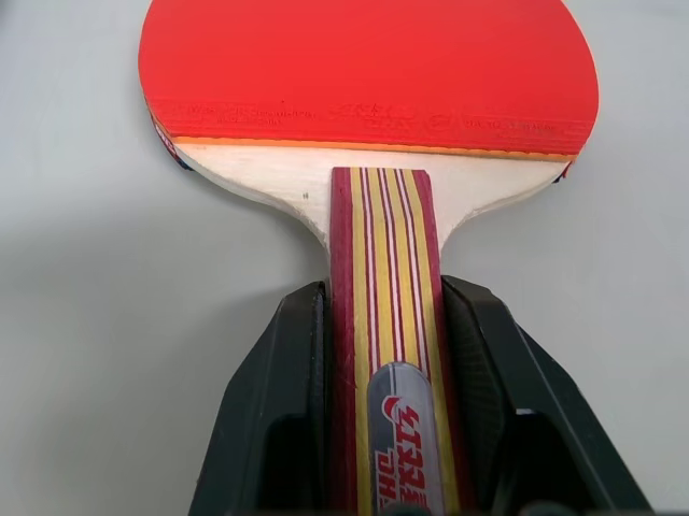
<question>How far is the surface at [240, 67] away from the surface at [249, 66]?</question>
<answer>0.2 cm.</answer>
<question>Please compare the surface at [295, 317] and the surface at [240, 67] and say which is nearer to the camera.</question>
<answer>The surface at [295, 317].</answer>
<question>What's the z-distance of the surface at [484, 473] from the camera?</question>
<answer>6.4 cm.</answer>
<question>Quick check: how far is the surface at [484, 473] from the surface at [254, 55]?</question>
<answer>11.1 cm.</answer>
